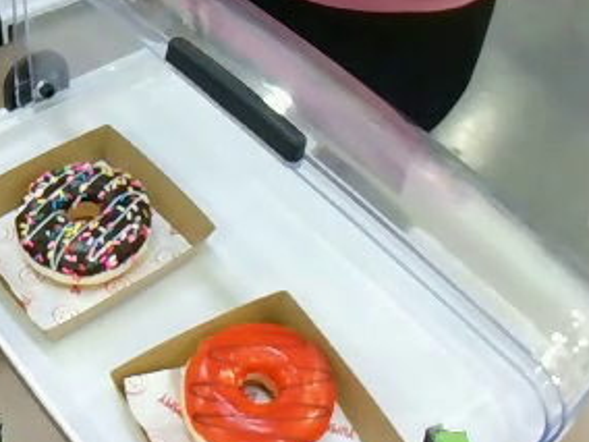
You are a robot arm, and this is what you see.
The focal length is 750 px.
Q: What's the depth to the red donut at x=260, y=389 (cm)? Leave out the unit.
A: 44.6
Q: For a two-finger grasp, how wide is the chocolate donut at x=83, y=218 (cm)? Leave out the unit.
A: 9.2
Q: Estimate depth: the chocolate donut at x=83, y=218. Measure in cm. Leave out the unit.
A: 50.4
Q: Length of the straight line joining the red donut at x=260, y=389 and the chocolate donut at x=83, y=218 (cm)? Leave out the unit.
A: 16.5
